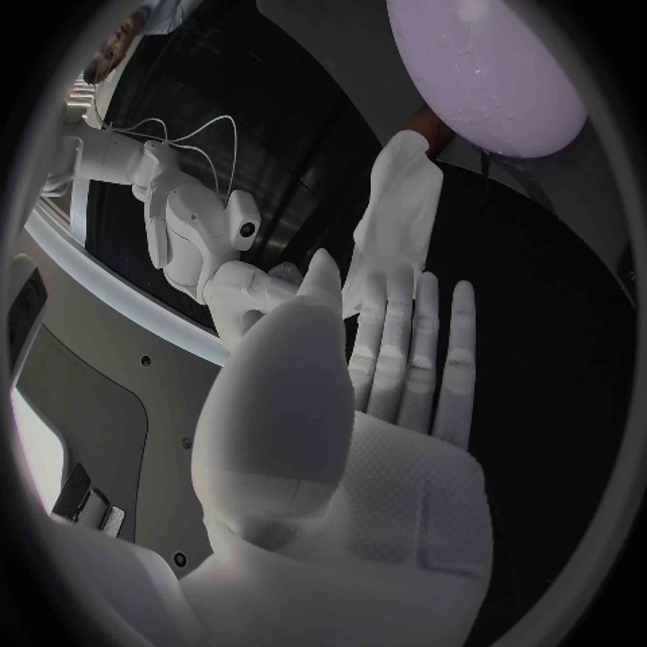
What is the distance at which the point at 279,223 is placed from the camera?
3.468 ft

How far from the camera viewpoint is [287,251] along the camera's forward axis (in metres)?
1.174

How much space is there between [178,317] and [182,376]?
0.419m

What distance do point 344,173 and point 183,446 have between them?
163.9 cm

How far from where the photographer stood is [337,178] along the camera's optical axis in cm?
89.6

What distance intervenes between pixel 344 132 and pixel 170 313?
1.597 m

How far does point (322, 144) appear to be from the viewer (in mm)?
774

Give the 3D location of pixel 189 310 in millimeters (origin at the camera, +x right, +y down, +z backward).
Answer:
(-1115, -89, -1266)

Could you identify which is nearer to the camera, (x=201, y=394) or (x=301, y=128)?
(x=301, y=128)

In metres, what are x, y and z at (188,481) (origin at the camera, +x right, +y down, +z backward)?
(-0.840, 0.775, -0.776)

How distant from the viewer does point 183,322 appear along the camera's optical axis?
49.06 inches

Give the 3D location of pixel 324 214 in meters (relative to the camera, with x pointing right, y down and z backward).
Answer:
(-0.005, -0.525, -1.026)

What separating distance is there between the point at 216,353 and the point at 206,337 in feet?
0.457

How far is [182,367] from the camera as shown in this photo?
43.33 inches

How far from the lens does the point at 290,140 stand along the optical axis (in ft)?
2.468

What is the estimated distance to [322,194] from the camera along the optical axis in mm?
956

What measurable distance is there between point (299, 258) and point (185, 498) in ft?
4.727

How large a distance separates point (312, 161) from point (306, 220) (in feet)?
0.970

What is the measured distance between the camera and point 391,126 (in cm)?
34.5
